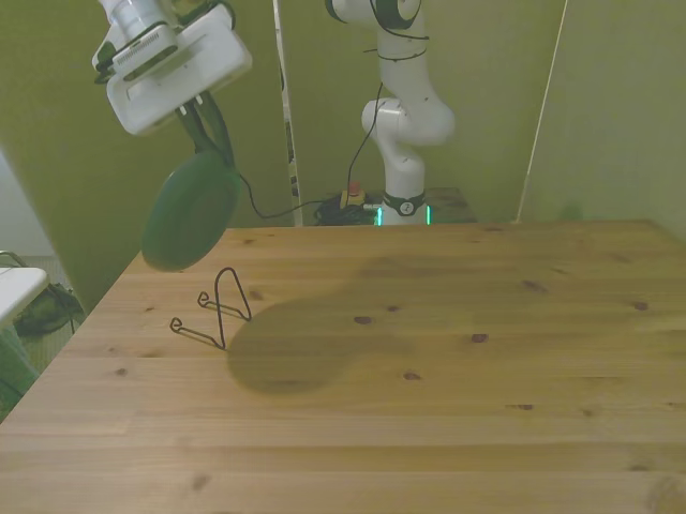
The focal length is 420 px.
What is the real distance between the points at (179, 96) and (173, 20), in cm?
9.0
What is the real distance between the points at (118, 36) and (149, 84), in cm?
6.1
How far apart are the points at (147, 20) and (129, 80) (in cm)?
8.4
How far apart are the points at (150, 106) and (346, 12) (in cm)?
48.3
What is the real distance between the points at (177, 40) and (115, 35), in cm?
7.5
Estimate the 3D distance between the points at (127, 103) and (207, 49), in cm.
13.5
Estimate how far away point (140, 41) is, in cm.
52.5
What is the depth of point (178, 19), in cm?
53.3
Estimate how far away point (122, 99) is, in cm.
56.0
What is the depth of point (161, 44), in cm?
52.6
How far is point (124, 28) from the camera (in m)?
0.515
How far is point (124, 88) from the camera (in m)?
0.559
